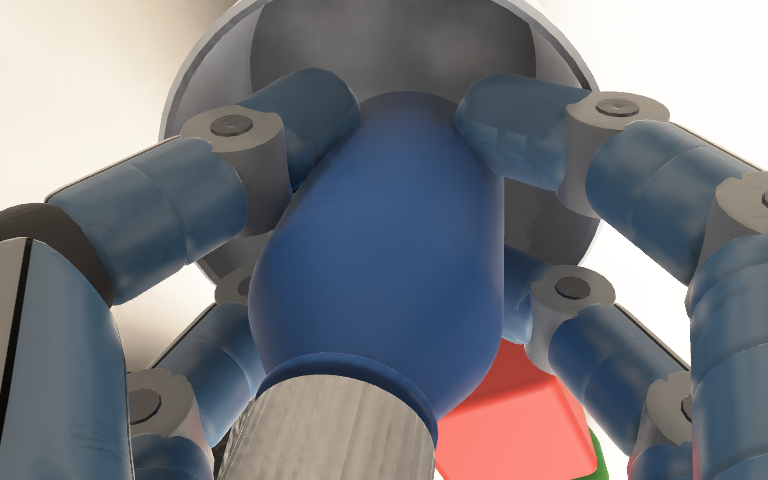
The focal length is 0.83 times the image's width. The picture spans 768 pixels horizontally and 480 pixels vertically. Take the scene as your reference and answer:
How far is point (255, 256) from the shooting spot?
0.157 m

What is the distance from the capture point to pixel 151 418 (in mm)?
101

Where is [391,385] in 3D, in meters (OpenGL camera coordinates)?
(0.001, -0.017, -0.076)

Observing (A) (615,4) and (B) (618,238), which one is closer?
(A) (615,4)

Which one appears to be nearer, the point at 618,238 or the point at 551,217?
the point at 551,217

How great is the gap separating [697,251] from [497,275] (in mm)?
27

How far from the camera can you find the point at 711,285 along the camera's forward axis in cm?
7.2

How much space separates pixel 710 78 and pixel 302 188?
137 mm

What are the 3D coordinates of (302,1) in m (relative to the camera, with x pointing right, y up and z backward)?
(-0.021, 0.062, -0.167)

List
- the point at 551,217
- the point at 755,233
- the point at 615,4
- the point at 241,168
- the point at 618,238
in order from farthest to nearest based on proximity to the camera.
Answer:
1. the point at 618,238
2. the point at 615,4
3. the point at 551,217
4. the point at 241,168
5. the point at 755,233

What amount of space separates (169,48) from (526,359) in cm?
14.0

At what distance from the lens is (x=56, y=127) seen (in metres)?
0.200

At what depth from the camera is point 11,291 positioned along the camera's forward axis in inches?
2.64

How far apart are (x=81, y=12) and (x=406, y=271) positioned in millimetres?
146

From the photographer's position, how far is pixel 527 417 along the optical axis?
195 mm

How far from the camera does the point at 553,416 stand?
19.4 cm

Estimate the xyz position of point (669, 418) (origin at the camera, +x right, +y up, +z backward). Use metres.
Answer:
(0.043, -0.027, -0.096)

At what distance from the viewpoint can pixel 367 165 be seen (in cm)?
10.0

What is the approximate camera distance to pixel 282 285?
0.289 feet

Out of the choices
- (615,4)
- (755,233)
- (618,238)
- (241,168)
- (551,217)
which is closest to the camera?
(755,233)

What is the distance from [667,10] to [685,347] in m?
0.130

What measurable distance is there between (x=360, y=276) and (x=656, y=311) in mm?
183

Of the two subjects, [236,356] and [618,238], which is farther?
[618,238]
